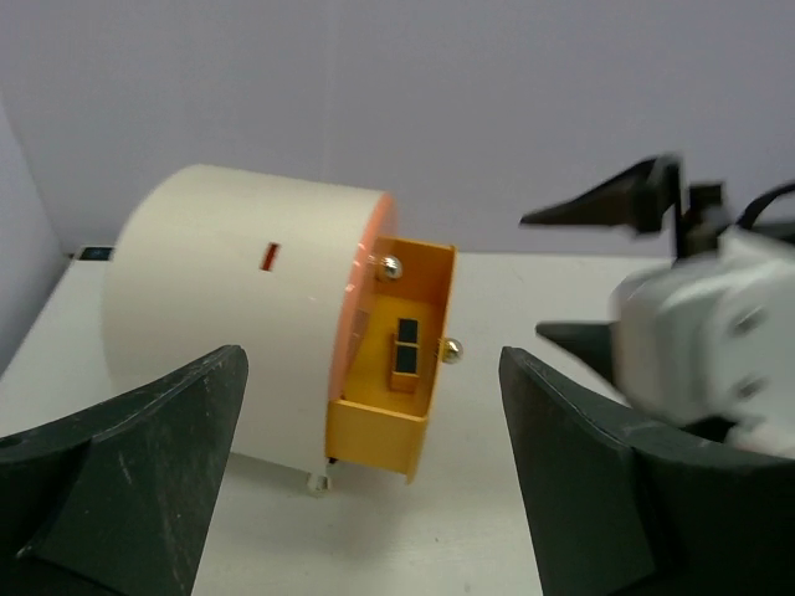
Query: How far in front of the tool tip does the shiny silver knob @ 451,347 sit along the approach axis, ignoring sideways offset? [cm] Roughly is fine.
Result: around 15 centimetres
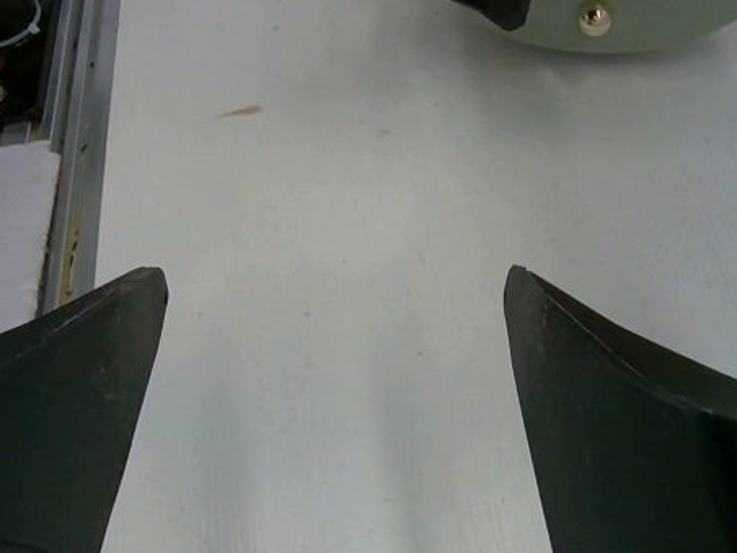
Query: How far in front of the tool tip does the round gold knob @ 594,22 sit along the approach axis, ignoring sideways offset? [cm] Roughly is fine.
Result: around 27 centimetres
